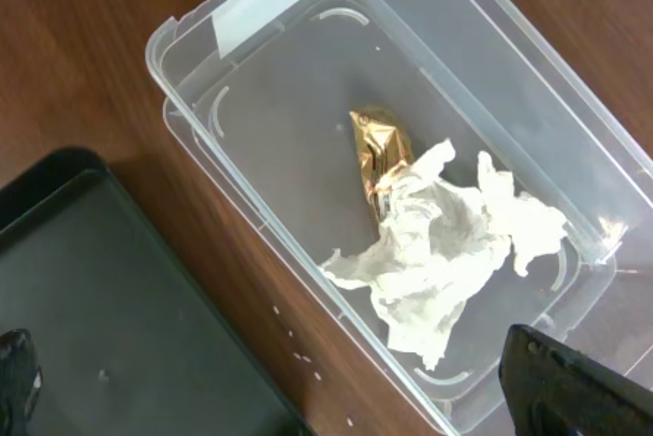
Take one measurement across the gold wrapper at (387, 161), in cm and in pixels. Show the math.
Actual size ≈ 3.8 cm
Opposite edges: (359, 167), (413, 157)
Size in the image = sqrt((413 - 359)^2 + (167 - 157)^2) = 55 px
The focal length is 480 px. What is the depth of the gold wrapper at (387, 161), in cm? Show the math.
Depth = focal length * actual size / size in the image = 480 * 3.8 / 55 = 33.2 cm
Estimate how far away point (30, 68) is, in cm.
35.4
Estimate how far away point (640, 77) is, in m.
0.385
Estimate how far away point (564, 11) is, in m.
0.388
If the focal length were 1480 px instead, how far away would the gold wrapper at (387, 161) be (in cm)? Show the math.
Depth = focal length * actual size / size in the image = 1480 * 3.8 / 55 = 102.3 cm
